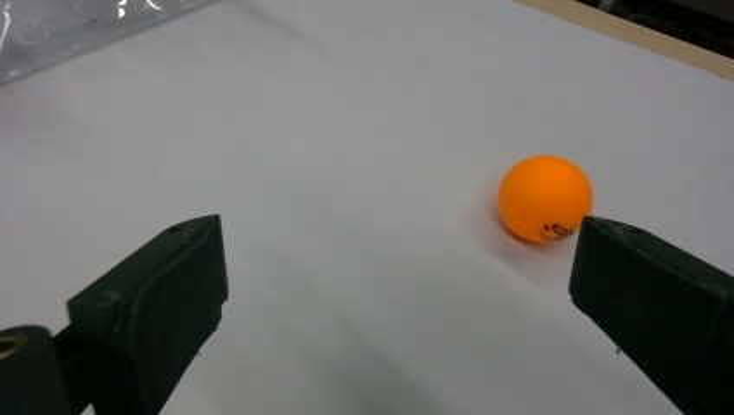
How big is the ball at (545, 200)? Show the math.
True size: about 3.8 cm
Opposite edges: (545, 156), (545, 242)
Size in the image = 242 - 156 = 86 px
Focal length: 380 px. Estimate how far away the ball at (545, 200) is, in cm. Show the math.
Distance from the camera = focal length * true size / size in the image = 380 * 3.8 / 86 = 16.8 cm
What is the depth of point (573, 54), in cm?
27.9
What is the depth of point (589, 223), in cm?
8.6
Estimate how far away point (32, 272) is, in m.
0.159
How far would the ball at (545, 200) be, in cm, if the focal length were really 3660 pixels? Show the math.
Distance from the camera = focal length * true size / size in the image = 3660 * 3.8 / 86 = 161.7 cm
